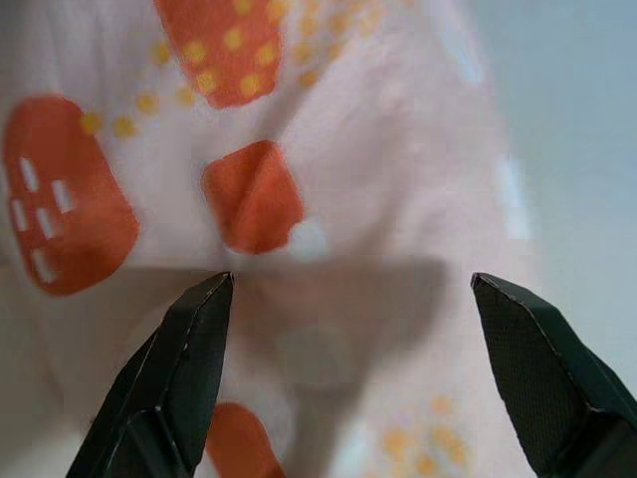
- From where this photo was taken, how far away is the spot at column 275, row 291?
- 0.118 meters.
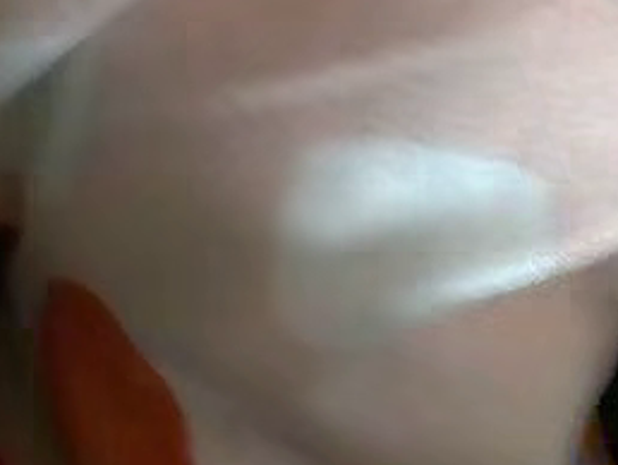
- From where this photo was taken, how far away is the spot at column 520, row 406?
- 0.086 meters.
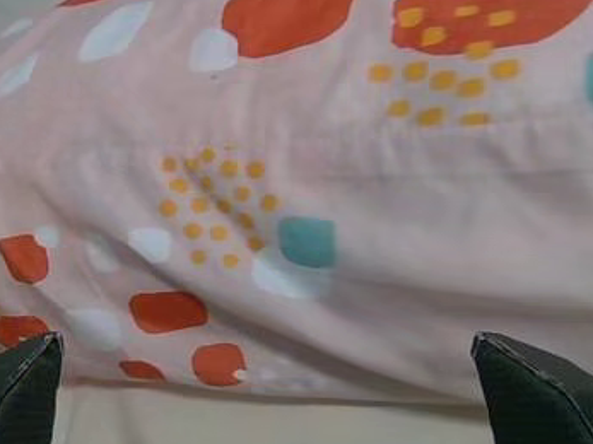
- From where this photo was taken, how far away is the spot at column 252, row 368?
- 0.304 meters.
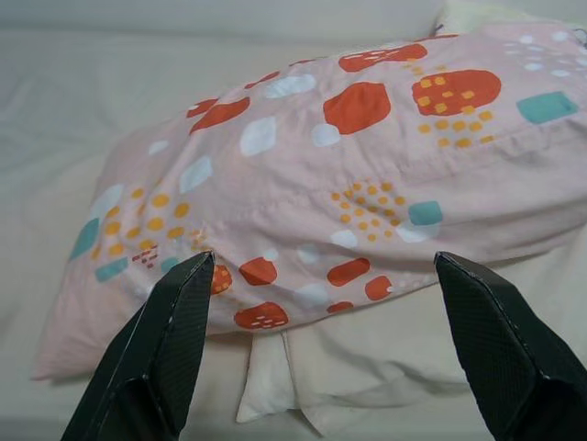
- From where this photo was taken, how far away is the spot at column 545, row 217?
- 0.300 meters.
